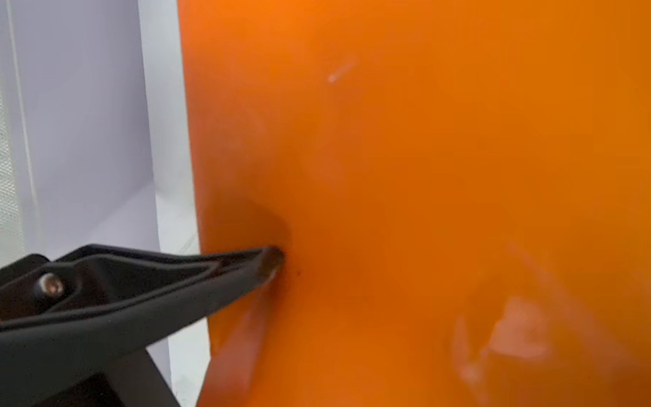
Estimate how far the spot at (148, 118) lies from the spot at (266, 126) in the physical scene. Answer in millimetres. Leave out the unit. 521
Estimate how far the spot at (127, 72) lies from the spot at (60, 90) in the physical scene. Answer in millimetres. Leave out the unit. 72
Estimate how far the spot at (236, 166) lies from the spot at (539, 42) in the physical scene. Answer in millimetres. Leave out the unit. 73
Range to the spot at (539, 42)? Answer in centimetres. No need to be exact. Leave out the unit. 5
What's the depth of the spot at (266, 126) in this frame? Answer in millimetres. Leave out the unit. 96
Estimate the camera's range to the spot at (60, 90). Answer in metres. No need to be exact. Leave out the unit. 0.53
